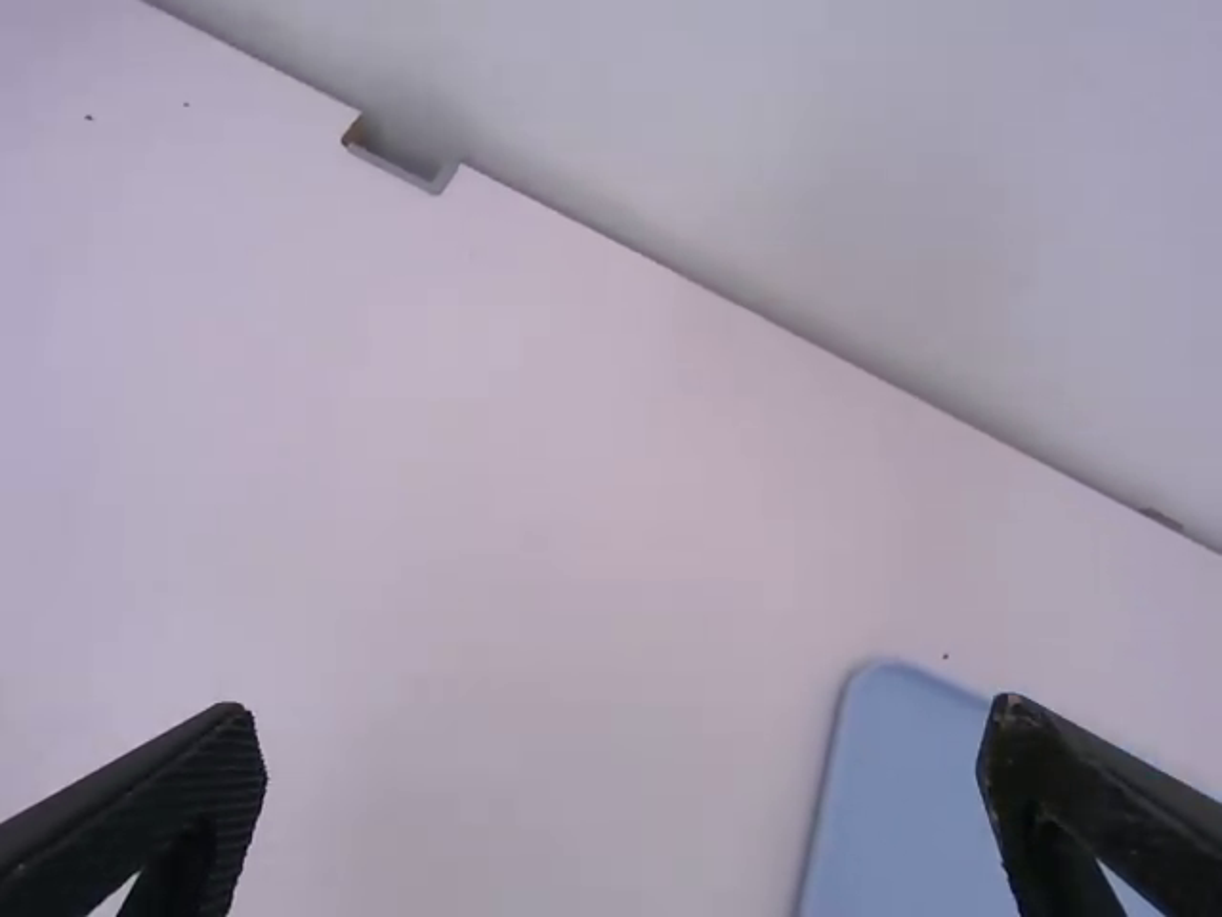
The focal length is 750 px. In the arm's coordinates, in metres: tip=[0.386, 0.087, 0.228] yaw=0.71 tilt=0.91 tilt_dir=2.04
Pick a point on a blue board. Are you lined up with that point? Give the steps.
Blue board: pixel (902, 845)
Going straight down, the gripper lands at: (444, 782)
Gap right in the picture: about 0.230 m
Gap up in the picture: about -0.030 m
Picture right, in the arm's axes = (cos(yaw), sin(yaw)) = (cos(0.71), sin(0.71)) = (0.758, 0.652)
Picture up, in the arm's axes = (-sin(yaw), cos(yaw)) = (-0.652, 0.758)
Move = gap right * picture right + gap up * picture up = 0.230 * (0.758, 0.652) + (-0.030) * (-0.652, 0.758) = (0.194, 0.127) m
Target = tip + move = (0.386, 0.087) + (0.194, 0.127) = (0.580, 0.214) m
Distance to move = sqrt(0.194^2 + 0.127^2) = 0.232 m
Lined up (within 0.02 m)? 0.232 >= 0.02, so no
